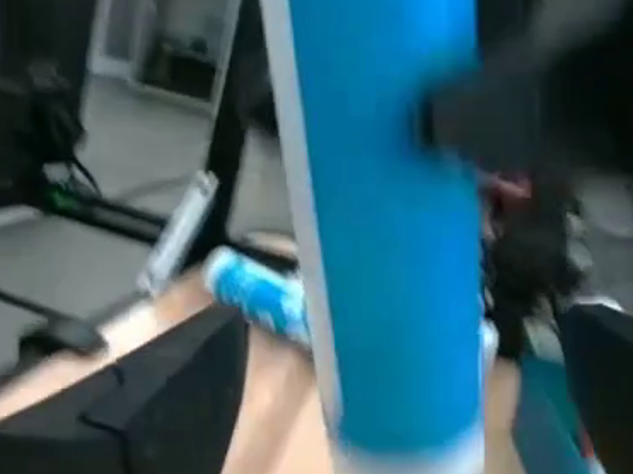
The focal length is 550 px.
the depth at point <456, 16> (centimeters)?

10.9 cm

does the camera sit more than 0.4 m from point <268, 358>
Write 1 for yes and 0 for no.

1

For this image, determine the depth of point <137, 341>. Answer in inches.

18.8 in

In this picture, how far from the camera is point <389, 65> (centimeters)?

10.6 cm

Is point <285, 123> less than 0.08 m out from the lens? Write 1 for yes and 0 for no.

0

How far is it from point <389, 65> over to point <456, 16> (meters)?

0.018 m

